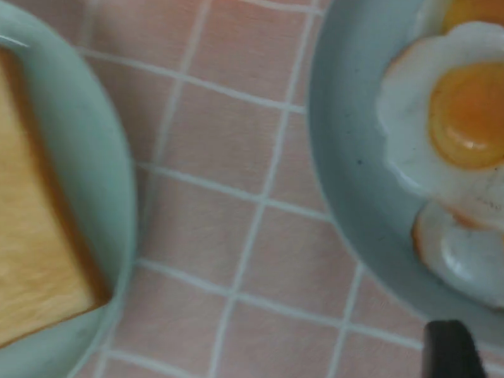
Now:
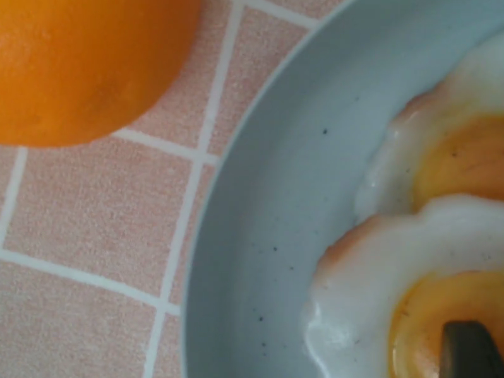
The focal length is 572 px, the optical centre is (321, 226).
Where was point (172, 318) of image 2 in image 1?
[294, 114]
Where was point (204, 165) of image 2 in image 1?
[315, 15]
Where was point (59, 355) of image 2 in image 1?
[219, 142]
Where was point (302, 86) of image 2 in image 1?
out of view
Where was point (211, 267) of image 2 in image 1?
[319, 74]
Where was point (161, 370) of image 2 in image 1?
[284, 150]
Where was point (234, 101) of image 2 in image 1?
out of view
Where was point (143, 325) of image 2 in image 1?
[272, 122]
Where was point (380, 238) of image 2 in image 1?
[424, 47]
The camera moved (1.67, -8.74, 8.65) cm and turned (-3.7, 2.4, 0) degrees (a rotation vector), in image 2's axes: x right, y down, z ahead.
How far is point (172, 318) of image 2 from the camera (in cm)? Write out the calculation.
Same point in image 1: (294, 114)
Lens distortion: small
With the camera's turn undone = (294, 114) rotated by (3.7, -2.4, 0) degrees = (269, 75)
Shift in y = 75 - 318 = -243 px
Pixels from centre = 75 - 226 = -151 px
Depth = (focal length * move down - pixels from centre * move ahead) / shift = (572 * (-8.74) - (-151) * 8.65) / (-243) = (-4999.28 - (-1306.15)) / (-243) = -3693.13 / (-243) = 15.2 cm
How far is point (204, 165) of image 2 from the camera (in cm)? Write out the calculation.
Same point in image 1: (315, 15)
Lens distortion: small
With the camera's turn undone = (315, 15) rotated by (3.7, -2.4, 0) degrees = (291, -28)
Shift in y = -28 - 165 = -193 px
Pixels from centre = -28 - 226 = -254 px
Depth = (focal length * move down - pixels from centre * move ahead) / shift = (572 * (-8.74) - (-254) * 8.65) / (-193) = (-4999.28 - (-2197.1)) / (-193) = -2802.18 / (-193) = 14.5 cm
